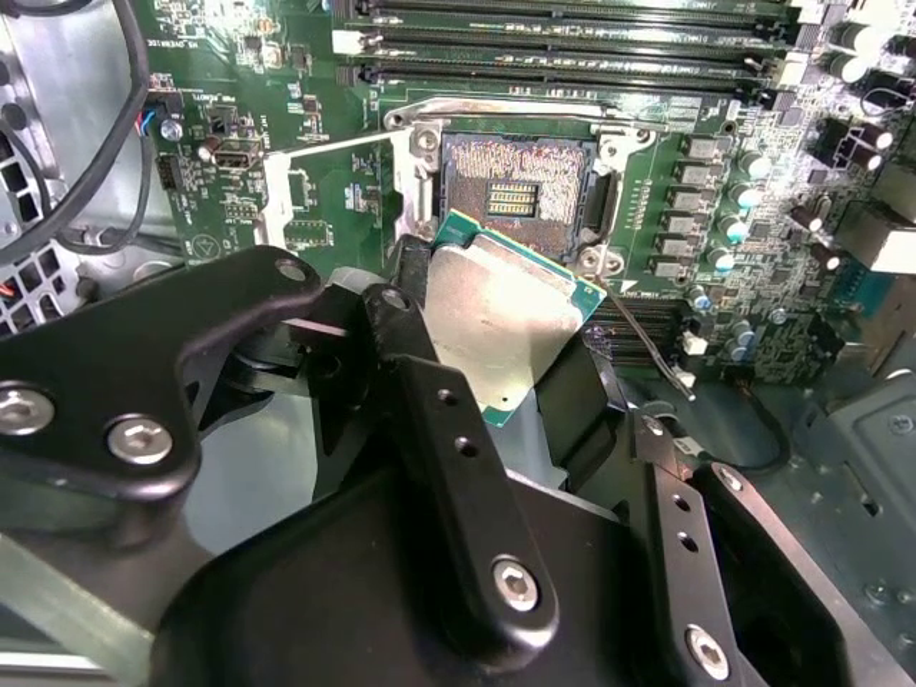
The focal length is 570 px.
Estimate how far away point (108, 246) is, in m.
0.26
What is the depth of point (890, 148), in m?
0.21
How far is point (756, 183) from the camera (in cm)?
22.5
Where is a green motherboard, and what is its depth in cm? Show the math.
Position in the image: (679, 149)
Opposite edges: (168, 191), (869, 191)
Span in pixels = 869 - 168 = 701 px
Physical span ~ 28.5 cm
Distance = focal length * physical span / span in pixels = 570 * 28.5 / 701 = 23.2 cm
